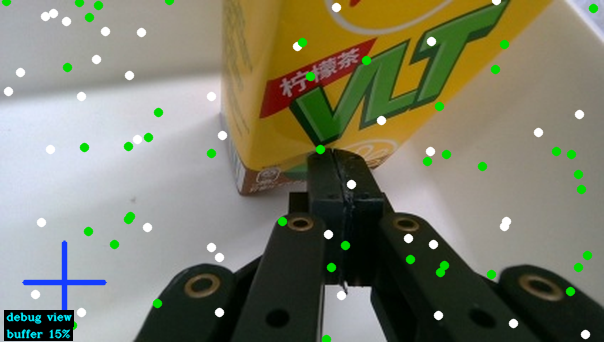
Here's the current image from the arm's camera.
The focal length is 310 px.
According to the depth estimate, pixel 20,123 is 12.8 cm from the camera.
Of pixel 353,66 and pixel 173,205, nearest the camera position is pixel 353,66.
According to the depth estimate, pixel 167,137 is 14.1 cm from the camera.
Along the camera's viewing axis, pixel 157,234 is 12.3 cm out.
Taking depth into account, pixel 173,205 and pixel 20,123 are 7.3 cm apart.
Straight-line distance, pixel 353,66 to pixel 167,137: 9.6 cm.
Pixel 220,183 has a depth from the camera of 13.8 cm.
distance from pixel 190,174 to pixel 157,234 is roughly 2.9 cm
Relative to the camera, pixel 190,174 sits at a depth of 13.6 cm.
